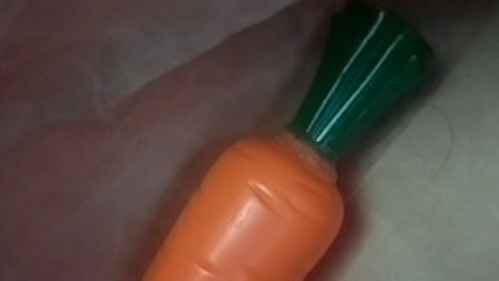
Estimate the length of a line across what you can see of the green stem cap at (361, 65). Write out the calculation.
Physical size ≈ 3.1 cm
Edge pixels: (295, 132), (405, 23)
Apparent size = √((405 − 295)² + (132 − 23)²) = 155 px
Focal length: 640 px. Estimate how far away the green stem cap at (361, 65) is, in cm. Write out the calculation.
Distance = focal length × physical size ÷ apparent size = 640 × 3.1 ÷ 155 = 12.8 cm
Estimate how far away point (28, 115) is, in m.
0.110
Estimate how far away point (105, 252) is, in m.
0.140
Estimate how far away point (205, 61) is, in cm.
13.6
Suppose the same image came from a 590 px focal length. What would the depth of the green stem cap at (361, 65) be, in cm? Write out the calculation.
Distance = focal length × physical size ÷ apparent size = 590 × 3.1 ÷ 155 = 11.8 cm
